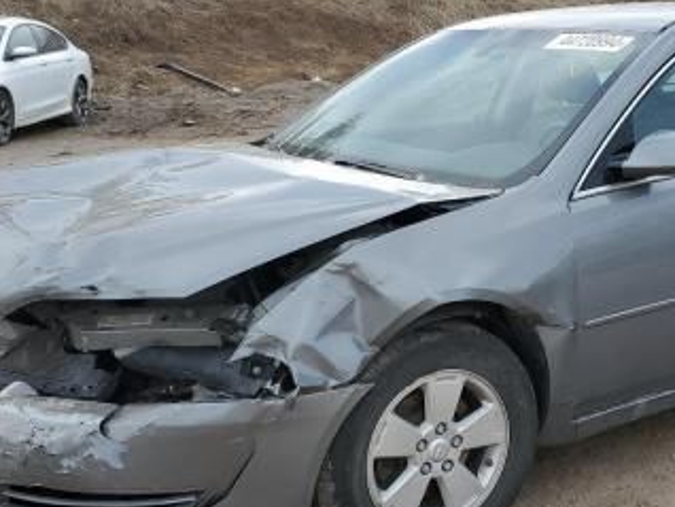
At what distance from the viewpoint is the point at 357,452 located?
3.22 m

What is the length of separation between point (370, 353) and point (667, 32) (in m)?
1.74

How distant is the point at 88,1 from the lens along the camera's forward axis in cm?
2488

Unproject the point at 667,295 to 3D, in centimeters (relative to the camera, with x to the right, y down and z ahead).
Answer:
(109, 14, 380)

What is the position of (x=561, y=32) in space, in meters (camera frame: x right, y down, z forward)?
(0.83, -0.82, 4.36)

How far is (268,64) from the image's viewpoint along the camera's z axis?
25.0 m

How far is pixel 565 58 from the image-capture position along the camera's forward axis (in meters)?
4.18

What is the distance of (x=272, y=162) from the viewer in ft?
13.7

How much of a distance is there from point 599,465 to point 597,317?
761 millimetres

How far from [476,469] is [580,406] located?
0.43m

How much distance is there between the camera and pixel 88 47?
23654mm

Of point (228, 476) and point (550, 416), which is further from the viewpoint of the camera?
point (550, 416)

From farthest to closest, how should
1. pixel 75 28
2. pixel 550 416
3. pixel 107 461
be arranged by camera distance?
pixel 75 28 → pixel 550 416 → pixel 107 461

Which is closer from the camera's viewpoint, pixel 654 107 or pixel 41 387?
pixel 41 387

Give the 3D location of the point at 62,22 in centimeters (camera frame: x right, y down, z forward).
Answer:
(-533, -451, 2402)

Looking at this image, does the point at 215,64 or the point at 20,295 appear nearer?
the point at 20,295

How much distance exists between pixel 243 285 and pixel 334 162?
40.8 inches

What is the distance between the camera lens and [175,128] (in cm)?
1743

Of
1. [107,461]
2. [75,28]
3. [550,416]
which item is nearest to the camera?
[107,461]

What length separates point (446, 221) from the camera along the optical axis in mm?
3424

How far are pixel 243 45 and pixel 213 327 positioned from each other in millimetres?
22838

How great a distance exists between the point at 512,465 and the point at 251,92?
17836 mm

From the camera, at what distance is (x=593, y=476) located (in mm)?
4041
